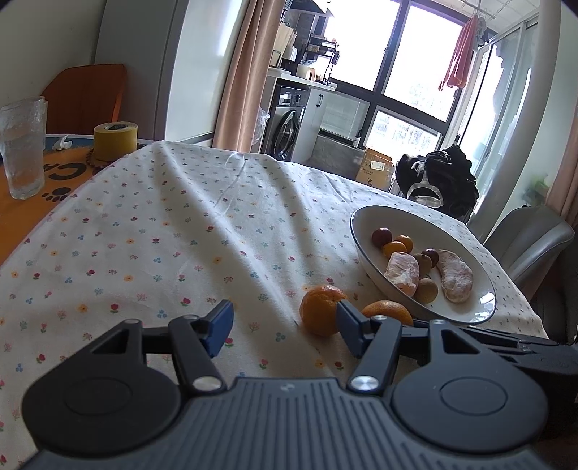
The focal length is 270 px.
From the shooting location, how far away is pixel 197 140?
1.044 m

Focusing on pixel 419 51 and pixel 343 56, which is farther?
pixel 343 56

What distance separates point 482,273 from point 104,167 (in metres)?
0.562

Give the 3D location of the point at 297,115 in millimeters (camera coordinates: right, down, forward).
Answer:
(94, -966, 1924)

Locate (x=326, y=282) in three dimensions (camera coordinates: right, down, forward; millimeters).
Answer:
(38, 39, 251)

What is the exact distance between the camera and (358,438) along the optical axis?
4.1cm

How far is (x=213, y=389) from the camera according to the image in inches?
2.17

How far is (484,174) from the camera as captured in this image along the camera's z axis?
124.2 cm

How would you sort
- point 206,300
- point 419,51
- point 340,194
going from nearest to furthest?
1. point 206,300
2. point 340,194
3. point 419,51

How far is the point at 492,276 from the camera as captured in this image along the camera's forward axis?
0.368 m

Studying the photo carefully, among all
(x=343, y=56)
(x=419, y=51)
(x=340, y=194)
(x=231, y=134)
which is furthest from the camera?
(x=343, y=56)

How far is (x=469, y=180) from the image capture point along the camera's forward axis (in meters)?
1.061

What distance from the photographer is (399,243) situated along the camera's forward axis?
0.303 meters

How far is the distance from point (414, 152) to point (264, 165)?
263.5 cm

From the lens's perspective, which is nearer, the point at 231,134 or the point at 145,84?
the point at 145,84

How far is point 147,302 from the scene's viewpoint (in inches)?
7.14

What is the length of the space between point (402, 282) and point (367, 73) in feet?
9.445

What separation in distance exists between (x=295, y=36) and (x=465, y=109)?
1.794m

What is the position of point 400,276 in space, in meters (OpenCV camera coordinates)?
(0.112, 0.035, 0.246)

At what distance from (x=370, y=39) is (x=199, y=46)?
7.620 feet

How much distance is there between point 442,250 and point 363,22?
9.750ft

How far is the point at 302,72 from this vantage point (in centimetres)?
173.9
